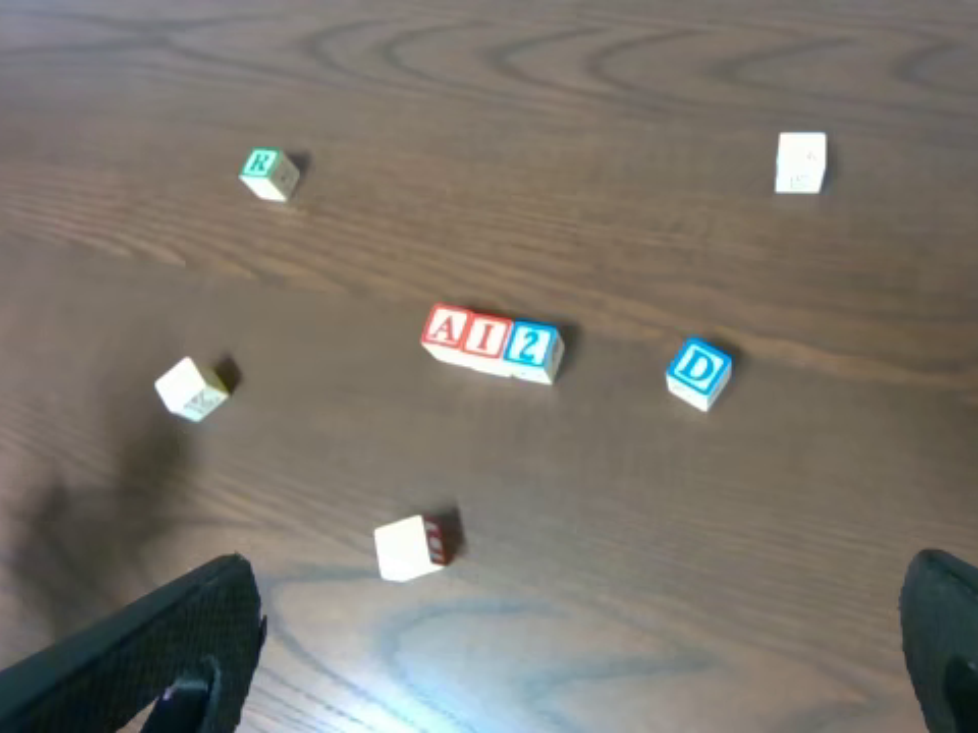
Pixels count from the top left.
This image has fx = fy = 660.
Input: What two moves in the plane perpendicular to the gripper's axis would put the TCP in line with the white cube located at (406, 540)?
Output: 10.1 centimeters to the left; 19.2 centimeters down
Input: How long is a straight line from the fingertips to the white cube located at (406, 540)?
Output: 32.8 centimeters
